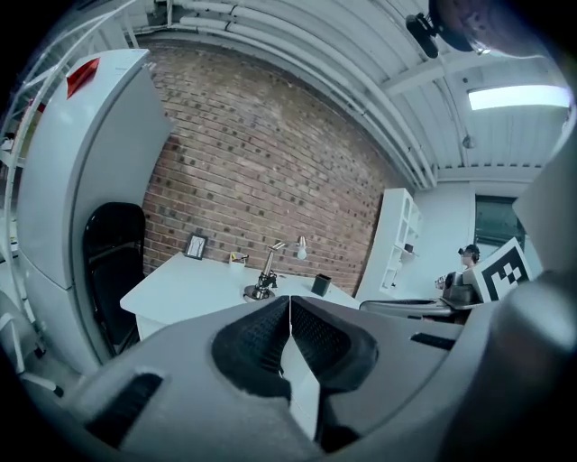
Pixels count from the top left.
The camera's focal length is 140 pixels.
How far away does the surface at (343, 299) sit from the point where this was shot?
Roughly 85.0 cm from the viewpoint.

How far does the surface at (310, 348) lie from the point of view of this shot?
I'd say 7.2 cm.

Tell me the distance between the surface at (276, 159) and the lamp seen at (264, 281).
83.3 cm or so.

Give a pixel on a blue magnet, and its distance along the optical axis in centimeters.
I don't see any blue magnet in this image.

